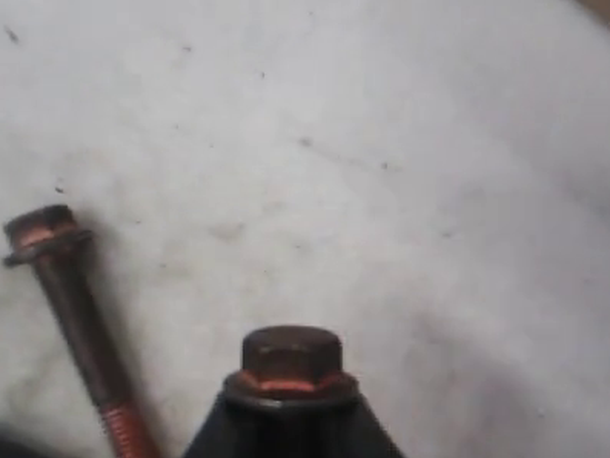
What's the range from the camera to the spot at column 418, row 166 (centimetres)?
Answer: Approximately 16.3 cm.
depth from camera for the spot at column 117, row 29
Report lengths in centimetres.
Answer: Approximately 17.1 cm.
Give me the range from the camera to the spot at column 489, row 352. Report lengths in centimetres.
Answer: Approximately 16.4 cm.
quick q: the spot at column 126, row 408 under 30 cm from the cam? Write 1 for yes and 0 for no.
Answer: 1
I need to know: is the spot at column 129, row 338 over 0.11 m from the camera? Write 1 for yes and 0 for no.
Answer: 1
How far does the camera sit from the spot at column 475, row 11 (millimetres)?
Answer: Approximately 158 mm.
